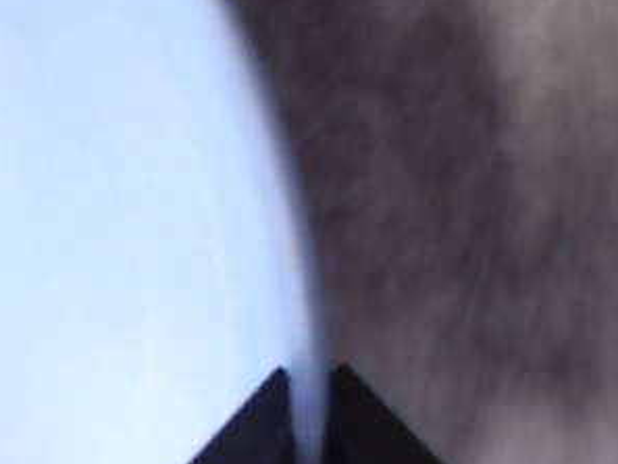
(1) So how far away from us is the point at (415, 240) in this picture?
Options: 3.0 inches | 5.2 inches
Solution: 5.2 inches
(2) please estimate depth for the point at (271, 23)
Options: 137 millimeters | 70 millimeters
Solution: 137 millimeters
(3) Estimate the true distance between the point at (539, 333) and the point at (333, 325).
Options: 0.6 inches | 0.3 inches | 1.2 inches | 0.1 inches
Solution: 1.2 inches
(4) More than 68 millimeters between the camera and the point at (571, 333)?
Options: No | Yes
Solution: Yes
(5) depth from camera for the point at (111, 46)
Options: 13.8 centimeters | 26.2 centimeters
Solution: 13.8 centimeters
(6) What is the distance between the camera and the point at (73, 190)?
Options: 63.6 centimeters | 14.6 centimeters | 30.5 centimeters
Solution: 14.6 centimeters
